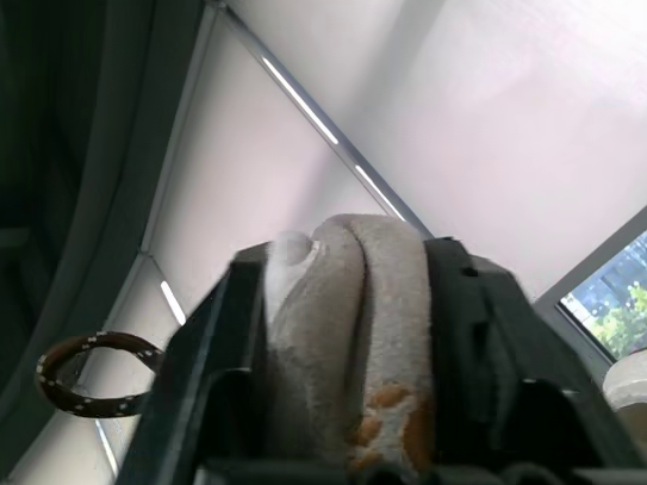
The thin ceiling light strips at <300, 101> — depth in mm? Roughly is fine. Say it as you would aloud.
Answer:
One thousand two hundred ninety-four millimetres
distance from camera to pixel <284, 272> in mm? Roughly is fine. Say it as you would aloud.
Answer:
Seventy-three millimetres
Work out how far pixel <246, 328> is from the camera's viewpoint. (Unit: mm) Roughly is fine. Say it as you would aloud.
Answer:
Sixty-five millimetres
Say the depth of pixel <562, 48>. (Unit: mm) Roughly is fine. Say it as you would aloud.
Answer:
Eight hundred six millimetres
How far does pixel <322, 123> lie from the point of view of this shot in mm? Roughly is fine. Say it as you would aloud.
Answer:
One thousand two hundred sixty-one millimetres
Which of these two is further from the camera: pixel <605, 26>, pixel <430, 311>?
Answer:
Pixel <605, 26>
